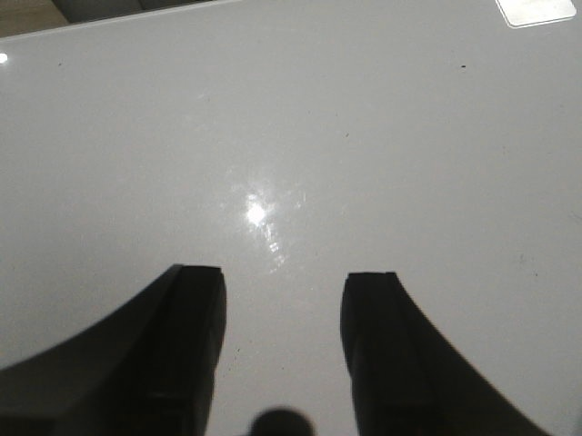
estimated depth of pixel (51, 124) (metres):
0.53
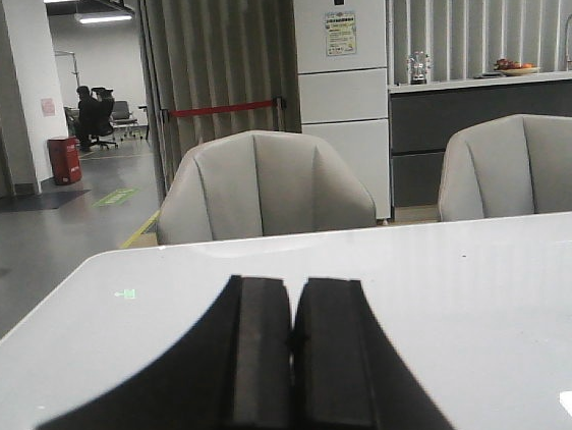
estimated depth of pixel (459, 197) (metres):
1.05
